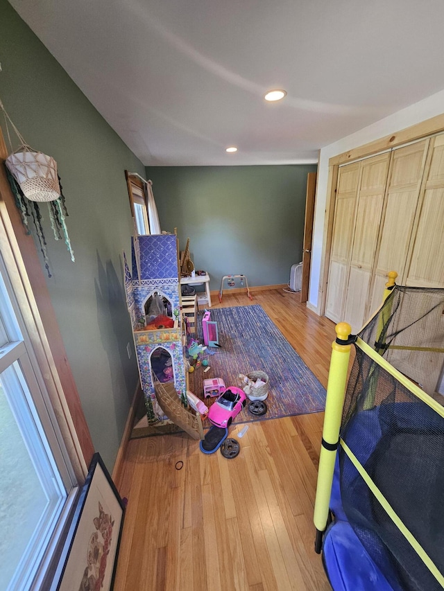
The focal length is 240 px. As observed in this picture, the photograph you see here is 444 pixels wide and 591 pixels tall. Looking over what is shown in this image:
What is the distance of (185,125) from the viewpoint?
2.17 meters

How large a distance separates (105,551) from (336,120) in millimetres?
3415

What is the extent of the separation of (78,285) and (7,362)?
586 mm

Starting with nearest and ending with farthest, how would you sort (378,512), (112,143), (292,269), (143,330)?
1. (378,512)
2. (143,330)
3. (112,143)
4. (292,269)

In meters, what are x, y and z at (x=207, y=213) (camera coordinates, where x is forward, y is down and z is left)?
(4.46, -1.53, 0.28)

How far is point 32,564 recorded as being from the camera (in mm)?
785

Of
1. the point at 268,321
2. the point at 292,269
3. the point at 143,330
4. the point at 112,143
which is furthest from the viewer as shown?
the point at 292,269

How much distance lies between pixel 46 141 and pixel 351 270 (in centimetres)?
314

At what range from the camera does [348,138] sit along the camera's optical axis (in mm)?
2785

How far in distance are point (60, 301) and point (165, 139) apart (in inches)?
89.0

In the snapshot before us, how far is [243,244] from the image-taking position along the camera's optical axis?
4742mm

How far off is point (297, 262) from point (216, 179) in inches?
91.8

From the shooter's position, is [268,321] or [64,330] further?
[268,321]

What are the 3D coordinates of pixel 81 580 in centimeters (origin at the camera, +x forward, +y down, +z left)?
(87, 104, 51)

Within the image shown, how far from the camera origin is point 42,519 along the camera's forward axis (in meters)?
0.91

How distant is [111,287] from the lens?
1.83 meters

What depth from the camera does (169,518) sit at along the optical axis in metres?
1.31

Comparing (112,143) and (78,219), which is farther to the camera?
(112,143)

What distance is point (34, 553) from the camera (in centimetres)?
81

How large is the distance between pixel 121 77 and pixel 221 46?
0.61m

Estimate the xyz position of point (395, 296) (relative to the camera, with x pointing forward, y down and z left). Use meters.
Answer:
(1.42, 0.00, -1.03)

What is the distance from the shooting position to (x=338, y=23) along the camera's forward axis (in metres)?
1.03

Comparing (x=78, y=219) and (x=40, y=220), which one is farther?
(x=78, y=219)
